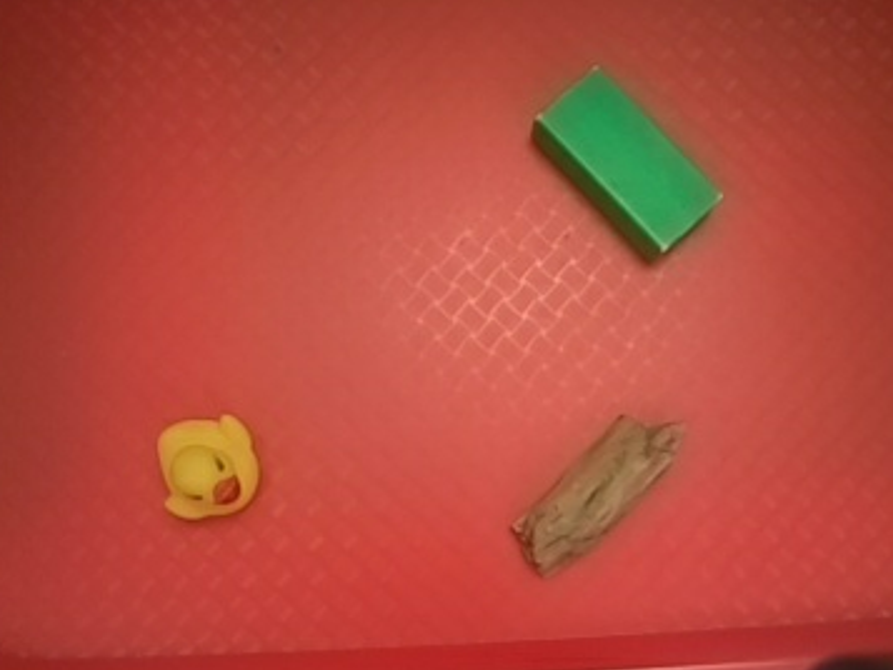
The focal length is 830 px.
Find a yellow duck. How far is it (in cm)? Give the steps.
Location: (208, 466)
Opposite edges: (202, 420), (217, 516)
Span in the image = √((217 - 202)² + (516 - 420)²) = 97 px
Real span ≈ 3.2 cm
Depth = focal length · real span / span in the image = 830 · 3.2 / 97 = 27.4 cm
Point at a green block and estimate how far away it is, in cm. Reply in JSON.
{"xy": [629, 161], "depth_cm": 26.8}
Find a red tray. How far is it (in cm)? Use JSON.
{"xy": [348, 238], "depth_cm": 27.4}
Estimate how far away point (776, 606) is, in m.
0.271
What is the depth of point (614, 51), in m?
0.280
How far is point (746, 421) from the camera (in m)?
0.274
